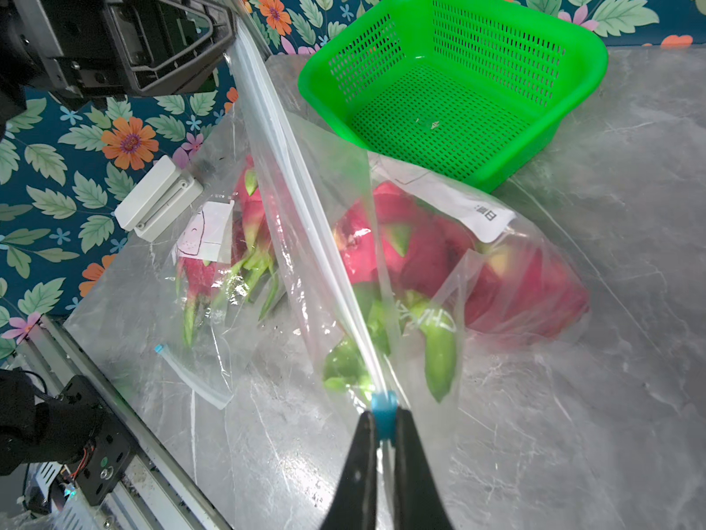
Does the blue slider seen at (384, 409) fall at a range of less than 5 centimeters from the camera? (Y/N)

N

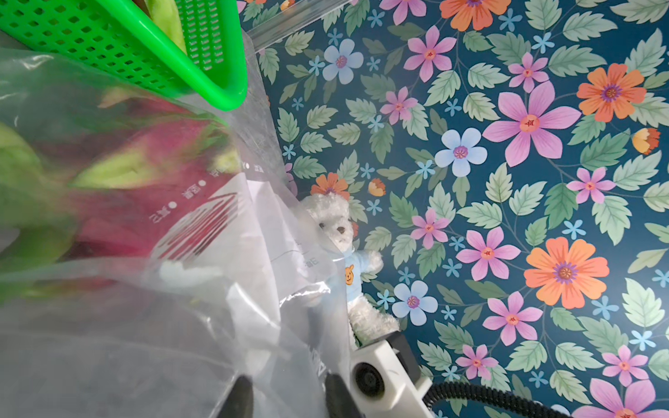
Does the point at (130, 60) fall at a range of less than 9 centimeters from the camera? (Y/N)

N

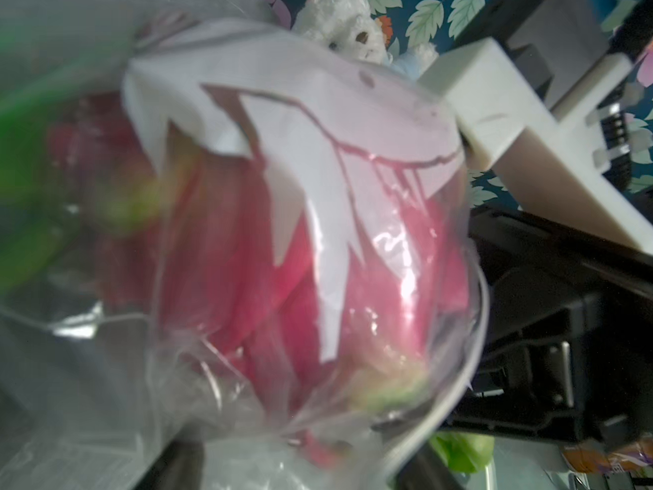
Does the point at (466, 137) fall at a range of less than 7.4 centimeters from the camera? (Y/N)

N

